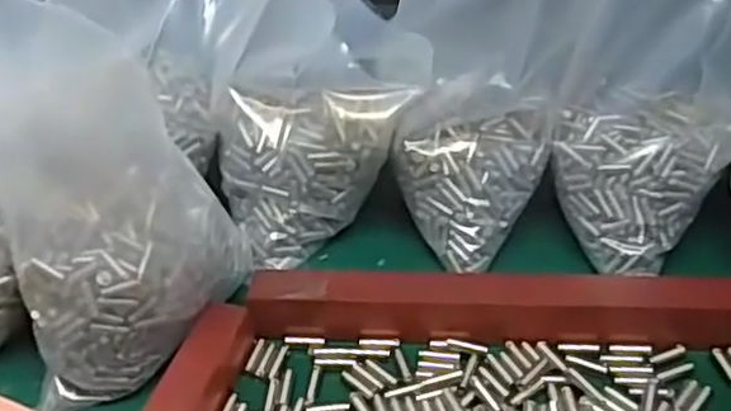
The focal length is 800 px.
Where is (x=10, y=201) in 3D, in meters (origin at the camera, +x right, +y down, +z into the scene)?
(-0.199, -0.003, 0.454)

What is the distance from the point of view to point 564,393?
1.509 ft

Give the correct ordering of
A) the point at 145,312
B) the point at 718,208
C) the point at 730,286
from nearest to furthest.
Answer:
the point at 145,312
the point at 730,286
the point at 718,208

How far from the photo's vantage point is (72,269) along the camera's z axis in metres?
0.433

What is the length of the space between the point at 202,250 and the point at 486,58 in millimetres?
203

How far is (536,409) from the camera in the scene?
45.3 cm

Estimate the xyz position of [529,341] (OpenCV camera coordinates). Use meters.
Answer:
(0.101, 0.083, 0.492)

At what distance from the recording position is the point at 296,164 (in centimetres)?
52.7

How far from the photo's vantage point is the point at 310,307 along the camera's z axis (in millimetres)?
495

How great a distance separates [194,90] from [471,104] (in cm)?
19.7

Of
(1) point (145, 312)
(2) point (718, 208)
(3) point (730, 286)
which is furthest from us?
(2) point (718, 208)

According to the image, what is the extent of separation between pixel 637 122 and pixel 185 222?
298 mm

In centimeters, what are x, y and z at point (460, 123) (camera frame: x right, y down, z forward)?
(6.5, -5.6, 54.5)

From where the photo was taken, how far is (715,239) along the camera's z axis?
55.6 cm

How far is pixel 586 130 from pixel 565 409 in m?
0.183

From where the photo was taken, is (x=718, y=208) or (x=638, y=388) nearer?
(x=638, y=388)

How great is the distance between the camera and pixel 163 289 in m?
0.445

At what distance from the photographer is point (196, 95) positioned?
22.41 inches

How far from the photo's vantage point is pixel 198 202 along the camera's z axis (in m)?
0.471

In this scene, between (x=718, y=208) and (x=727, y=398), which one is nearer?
(x=727, y=398)

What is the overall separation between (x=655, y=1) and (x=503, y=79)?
4.07 inches

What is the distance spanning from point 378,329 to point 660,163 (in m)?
0.208

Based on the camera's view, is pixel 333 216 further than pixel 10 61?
Yes
